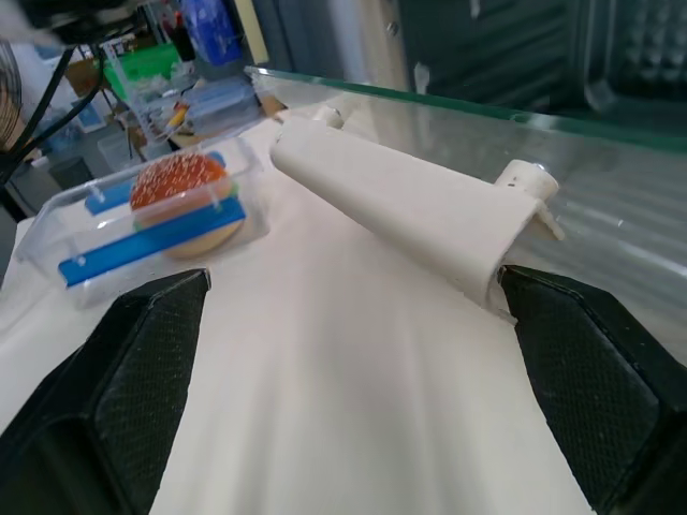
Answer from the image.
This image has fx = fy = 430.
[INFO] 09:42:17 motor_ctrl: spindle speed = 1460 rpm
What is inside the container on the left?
It is a toy burger with a seeded bun.
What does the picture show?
Two black gripper fingers reach over a white surface towards a white handle on a clear panel, with a toy burger in a clear plastic container to the left and clutter behind.
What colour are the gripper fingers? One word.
Black
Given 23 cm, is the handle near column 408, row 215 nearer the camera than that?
Yes
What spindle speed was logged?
1460 rpm
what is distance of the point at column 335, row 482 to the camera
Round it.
18 cm
